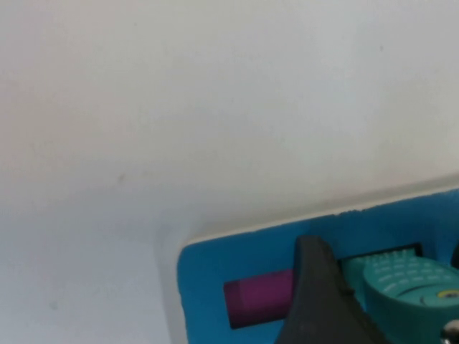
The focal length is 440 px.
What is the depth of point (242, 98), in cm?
13.0
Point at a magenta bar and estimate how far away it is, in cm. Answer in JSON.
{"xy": [259, 299], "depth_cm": 13.0}
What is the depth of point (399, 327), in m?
0.095
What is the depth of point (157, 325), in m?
0.136
